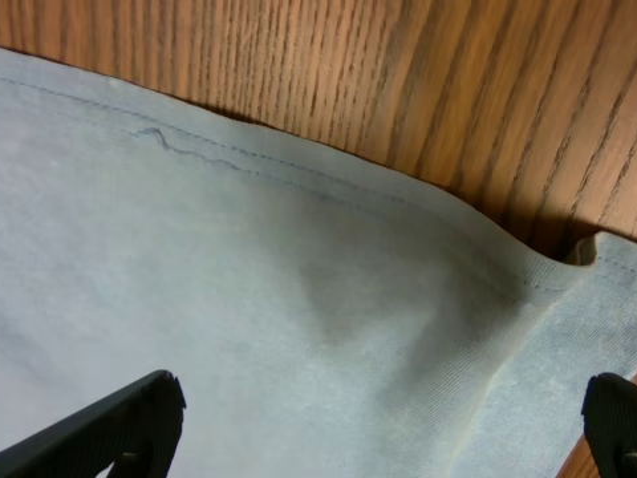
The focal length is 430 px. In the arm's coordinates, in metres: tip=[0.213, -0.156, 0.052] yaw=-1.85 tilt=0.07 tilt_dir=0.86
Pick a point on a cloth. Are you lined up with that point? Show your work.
Cloth: pixel (193, 246)
Going straight down, the gripper lands at: (394, 268)
Error right in the picture ≈ -0.073 m
Error up in the picture ≈ 0.005 m
Picture right, in the arm's axes = (cos(yaw), sin(yaw)) = (cos(-1.85), sin(-1.85)) = (-0.276, -0.961)
Picture up, in the arm's axes = (-sin(yaw), cos(yaw)) = (0.961, -0.276)
Move = error right * picture right + error up * picture up = -0.073 * (-0.276, -0.961) + 0.005 * (0.961, -0.276) = (0.025, 0.069) m
New position = tip + move = (0.213, -0.156) + (0.025, 0.069) = (0.238, -0.087) m
Distance to move = sqrt(0.025^2 + 0.069^2) = 0.073 m
Lined up (within 0.02 m)? 0.073 >= 0.02, so no
